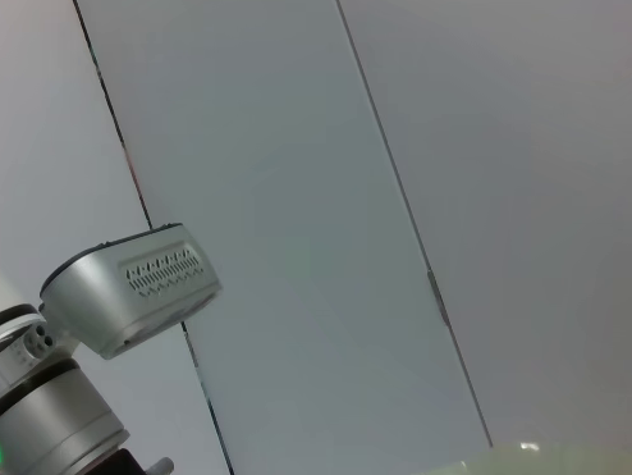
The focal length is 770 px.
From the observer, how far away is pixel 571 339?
0.575m

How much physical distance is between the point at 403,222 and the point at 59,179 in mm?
460

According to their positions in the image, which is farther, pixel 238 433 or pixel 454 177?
pixel 238 433

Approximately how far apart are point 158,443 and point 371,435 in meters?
0.294

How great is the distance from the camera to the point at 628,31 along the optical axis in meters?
0.502

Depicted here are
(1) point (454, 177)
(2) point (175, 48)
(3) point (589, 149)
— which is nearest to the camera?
(3) point (589, 149)

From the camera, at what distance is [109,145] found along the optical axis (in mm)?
968

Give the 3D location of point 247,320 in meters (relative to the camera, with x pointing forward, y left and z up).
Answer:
(0.863, 0.077, -0.093)

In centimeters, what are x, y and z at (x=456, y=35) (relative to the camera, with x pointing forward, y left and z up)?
(59.3, -10.5, 15.2)

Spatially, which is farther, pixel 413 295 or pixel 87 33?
pixel 87 33

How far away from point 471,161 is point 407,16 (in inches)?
5.00

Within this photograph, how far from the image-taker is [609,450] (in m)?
0.573

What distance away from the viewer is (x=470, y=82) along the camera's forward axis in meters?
0.592

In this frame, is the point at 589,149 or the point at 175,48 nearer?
the point at 589,149

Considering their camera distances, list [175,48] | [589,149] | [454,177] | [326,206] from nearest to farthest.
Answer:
[589,149], [454,177], [326,206], [175,48]

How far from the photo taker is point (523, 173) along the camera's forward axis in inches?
22.61

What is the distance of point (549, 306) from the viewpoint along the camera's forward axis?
582 millimetres

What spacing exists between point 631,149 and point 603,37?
0.074m

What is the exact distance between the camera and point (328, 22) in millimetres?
684

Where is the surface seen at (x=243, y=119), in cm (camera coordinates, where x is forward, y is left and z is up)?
(79.3, 7.4, 12.0)

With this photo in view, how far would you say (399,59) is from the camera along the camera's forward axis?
0.636 metres

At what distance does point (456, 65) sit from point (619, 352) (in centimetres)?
24.1

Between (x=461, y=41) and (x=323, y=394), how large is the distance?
15.09 inches
